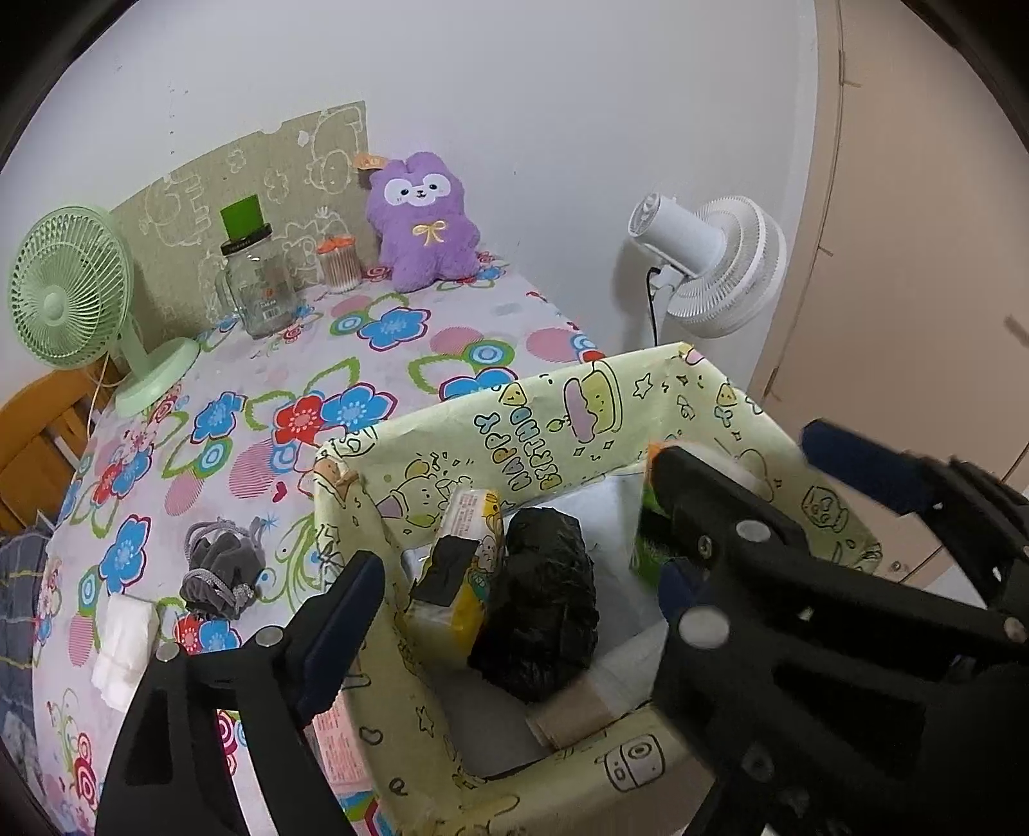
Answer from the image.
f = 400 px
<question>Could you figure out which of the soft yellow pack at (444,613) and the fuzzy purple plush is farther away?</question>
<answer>fuzzy purple plush</answer>
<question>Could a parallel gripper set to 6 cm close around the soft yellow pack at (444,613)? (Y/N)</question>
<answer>Y.</answer>
